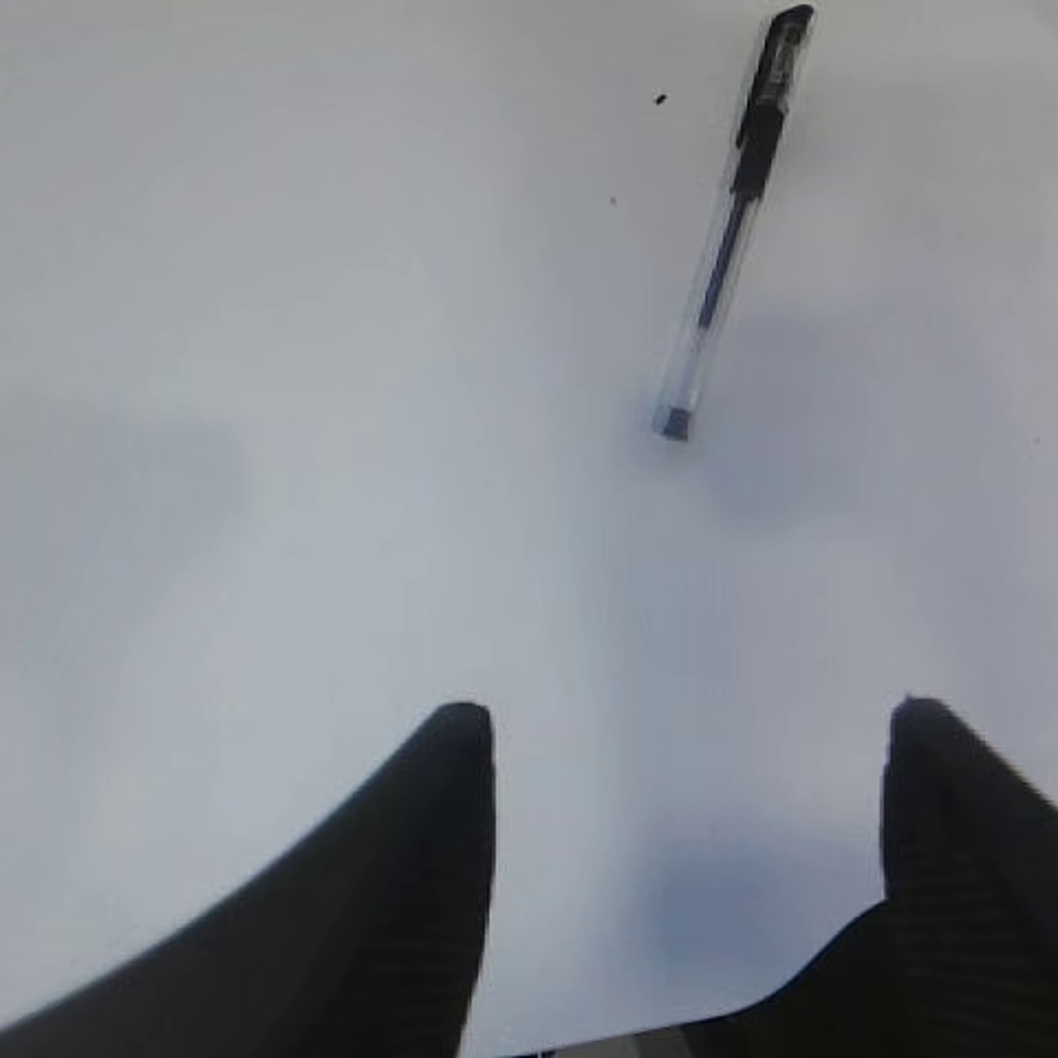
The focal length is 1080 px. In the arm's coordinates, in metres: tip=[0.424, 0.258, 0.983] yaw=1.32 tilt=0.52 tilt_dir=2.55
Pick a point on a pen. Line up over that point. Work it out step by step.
Pen: at (765, 111)
Going straight down, the gripper lands at: (549, 679)
Gap right in the picture ≈ 0.064 m
Gap up in the picture ≈ 0.181 m
Picture right, in the arm's axes = (cos(yaw), sin(yaw)) = (cos(1.32), sin(1.32)) = (0.248, 0.969)
Picture up, in the arm's axes = (-sin(yaw), cos(yaw)) = (-0.969, 0.248)
Move = gap right × picture right + gap up × picture up = 0.064 × (0.248, 0.969) + 0.181 × (-0.969, 0.248) = (-0.160, 0.107) m
New position = tip + move = (0.424, 0.258) + (-0.160, 0.107) = (0.264, 0.365) m
Length of the move = √((-0.160)² + 0.107²) = 0.192 m
Lined up before the move (within 0.02 m)? 0.192 ≥ 0.02, so no
